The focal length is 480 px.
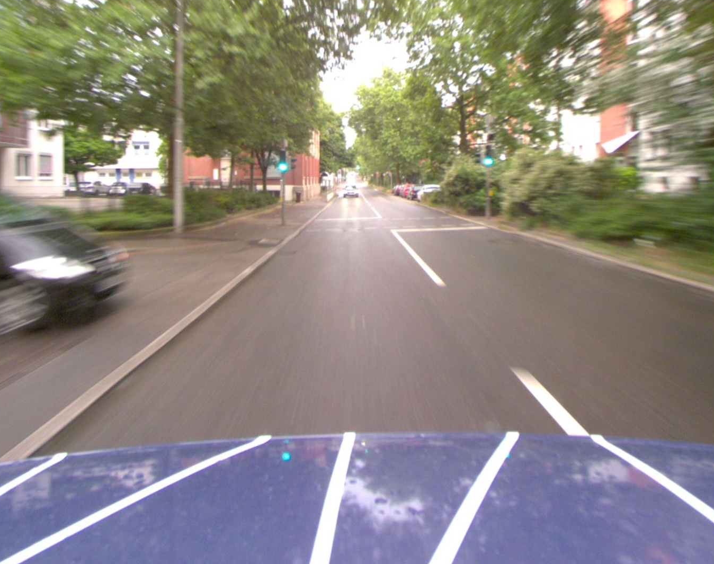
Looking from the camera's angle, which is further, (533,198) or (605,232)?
(533,198)

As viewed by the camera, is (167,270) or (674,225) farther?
(167,270)

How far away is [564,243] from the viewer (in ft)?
38.5

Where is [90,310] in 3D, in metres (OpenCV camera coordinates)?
(-2.91, 0.29, 5.37)

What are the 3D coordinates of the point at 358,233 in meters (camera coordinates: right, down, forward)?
(0.06, -1.70, 16.73)

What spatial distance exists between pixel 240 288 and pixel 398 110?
196 ft

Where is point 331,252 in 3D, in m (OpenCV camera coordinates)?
(-0.64, -0.76, 12.27)

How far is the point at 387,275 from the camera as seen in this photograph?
9174mm

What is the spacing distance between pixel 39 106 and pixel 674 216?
46.8 feet

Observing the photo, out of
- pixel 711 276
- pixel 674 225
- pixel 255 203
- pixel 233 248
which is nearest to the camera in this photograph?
pixel 711 276

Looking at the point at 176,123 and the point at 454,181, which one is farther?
the point at 454,181

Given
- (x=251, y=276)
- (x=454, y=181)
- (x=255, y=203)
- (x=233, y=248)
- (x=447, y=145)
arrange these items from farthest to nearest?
(x=447, y=145) → (x=255, y=203) → (x=454, y=181) → (x=233, y=248) → (x=251, y=276)

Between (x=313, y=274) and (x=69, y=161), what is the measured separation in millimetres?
35900

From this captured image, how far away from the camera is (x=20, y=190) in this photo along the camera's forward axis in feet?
94.4

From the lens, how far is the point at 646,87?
24.8 ft

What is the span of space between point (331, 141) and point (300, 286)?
5860 cm

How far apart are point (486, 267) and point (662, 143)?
3.88m

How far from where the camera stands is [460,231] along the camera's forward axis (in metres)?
16.3

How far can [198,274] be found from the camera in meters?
9.42

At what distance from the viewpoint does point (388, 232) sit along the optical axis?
1642cm

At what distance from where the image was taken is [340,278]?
8.92 m

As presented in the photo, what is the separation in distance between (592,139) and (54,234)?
3623 cm

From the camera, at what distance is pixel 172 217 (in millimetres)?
15246
